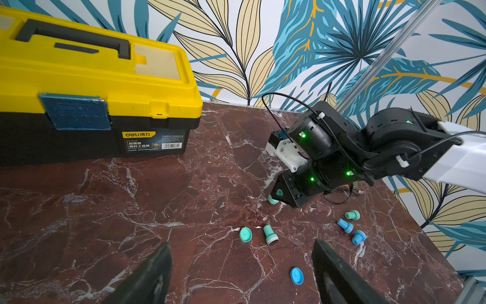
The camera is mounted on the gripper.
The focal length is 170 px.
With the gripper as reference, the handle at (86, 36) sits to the left.
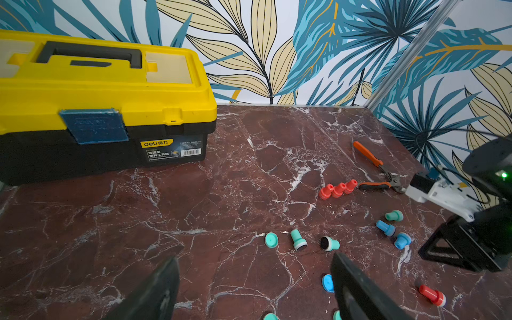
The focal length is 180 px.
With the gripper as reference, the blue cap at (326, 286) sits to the right.
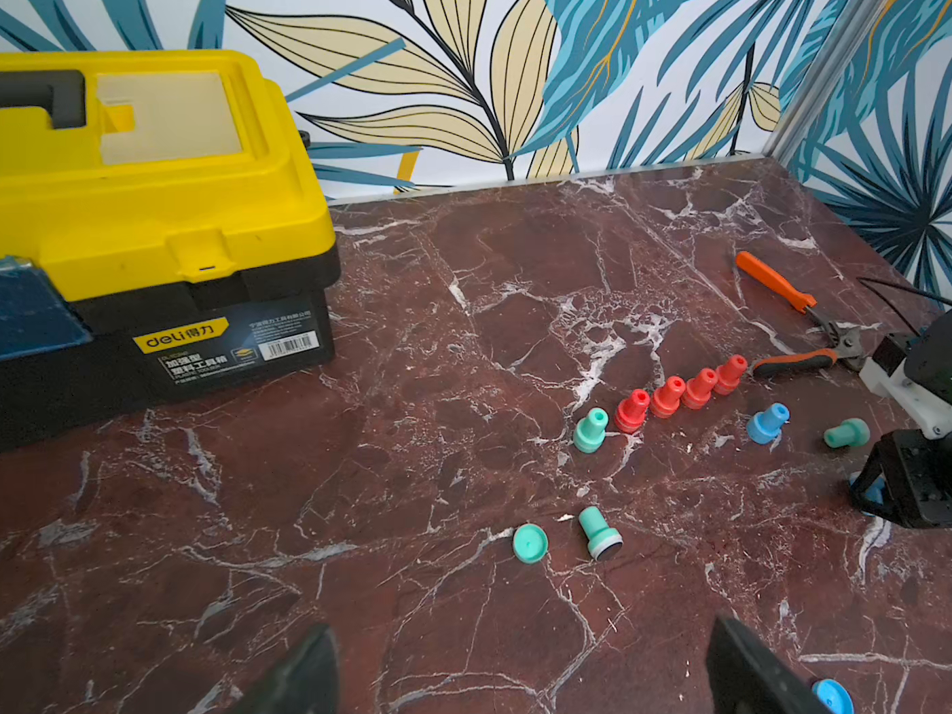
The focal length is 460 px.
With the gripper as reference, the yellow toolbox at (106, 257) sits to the left.
